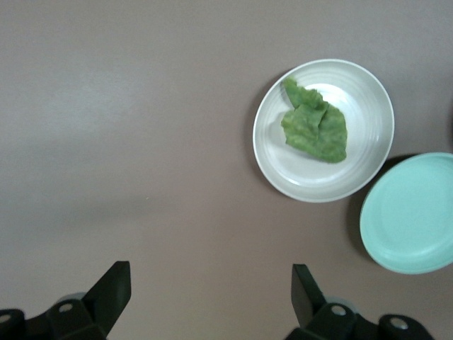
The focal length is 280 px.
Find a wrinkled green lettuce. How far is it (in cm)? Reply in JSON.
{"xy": [313, 127], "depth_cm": 37.2}
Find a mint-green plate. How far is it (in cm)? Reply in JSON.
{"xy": [406, 216], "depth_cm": 43.8}
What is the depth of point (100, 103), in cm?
38.4
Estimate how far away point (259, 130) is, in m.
0.379
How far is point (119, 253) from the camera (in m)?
0.448
